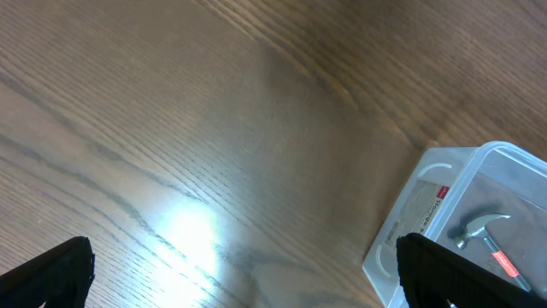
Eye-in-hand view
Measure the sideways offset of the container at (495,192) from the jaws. Something like 27.7 cm to the right.
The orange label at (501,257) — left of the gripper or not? nope
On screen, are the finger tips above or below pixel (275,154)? In the image, the finger tips are below pixel (275,154).
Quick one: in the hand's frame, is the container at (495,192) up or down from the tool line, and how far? The up/down offset of the container at (495,192) from the tool axis, in the gripper's own frame, is 12.9 cm down.
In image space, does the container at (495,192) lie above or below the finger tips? The container at (495,192) appears above the finger tips in the 2D image.
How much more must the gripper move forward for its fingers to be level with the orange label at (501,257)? It's 17.5 cm.
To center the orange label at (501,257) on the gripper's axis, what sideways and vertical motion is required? It's 28.1 cm to the right and 19.3 cm down in the gripper's frame.
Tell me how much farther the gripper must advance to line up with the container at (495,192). Looks like 21.1 cm.
